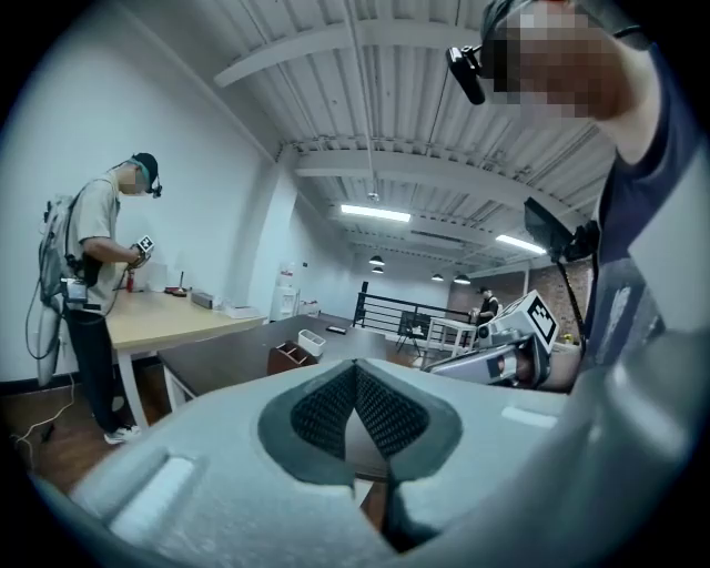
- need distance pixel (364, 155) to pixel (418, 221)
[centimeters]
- 222.5 cm
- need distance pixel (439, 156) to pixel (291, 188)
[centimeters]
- 214.0 cm
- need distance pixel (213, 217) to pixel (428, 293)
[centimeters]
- 535.7 cm
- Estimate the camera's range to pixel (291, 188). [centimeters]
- 224.1 cm
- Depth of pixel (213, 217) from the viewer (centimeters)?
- 140.2 cm
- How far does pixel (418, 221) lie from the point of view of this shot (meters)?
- 3.703 m
